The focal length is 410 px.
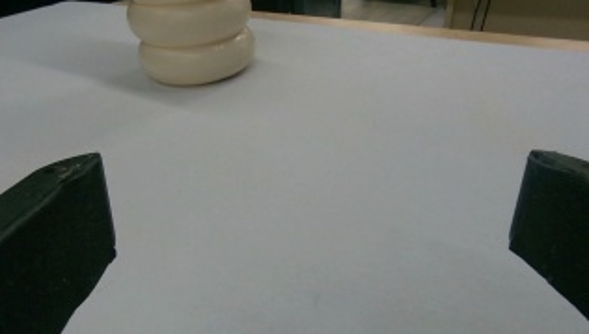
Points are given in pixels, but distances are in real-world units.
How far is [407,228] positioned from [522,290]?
52 millimetres

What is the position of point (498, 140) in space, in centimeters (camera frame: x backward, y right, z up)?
(-24.6, 12.2, 1.6)

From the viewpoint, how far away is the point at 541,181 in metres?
0.08

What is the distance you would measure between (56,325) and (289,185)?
158 millimetres

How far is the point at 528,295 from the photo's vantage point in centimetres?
15.6

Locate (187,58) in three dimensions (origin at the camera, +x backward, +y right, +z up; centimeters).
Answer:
(-32.4, -8.6, 8.7)

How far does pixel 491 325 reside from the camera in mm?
146

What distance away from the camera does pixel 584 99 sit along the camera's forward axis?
0.28m

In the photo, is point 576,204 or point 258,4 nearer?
point 576,204

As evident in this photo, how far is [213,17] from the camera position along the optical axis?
31.4cm

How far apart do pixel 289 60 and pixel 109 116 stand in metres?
0.17

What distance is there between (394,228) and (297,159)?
77 millimetres

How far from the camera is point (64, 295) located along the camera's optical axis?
2.82 inches

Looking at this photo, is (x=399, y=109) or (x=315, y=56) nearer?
(x=399, y=109)

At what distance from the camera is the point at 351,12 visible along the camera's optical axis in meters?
3.20

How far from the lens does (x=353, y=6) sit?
3.33 meters

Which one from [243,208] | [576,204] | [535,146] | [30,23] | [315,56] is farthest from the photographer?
[30,23]

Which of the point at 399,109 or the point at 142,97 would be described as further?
the point at 142,97

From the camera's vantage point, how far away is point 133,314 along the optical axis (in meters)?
0.16

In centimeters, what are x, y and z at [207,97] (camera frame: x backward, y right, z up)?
(-31.9, -6.8, 5.4)

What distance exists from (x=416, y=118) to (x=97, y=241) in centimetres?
23.3

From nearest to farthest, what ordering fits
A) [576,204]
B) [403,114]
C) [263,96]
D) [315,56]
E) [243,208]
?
1. [576,204]
2. [243,208]
3. [403,114]
4. [263,96]
5. [315,56]

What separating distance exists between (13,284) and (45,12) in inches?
27.48
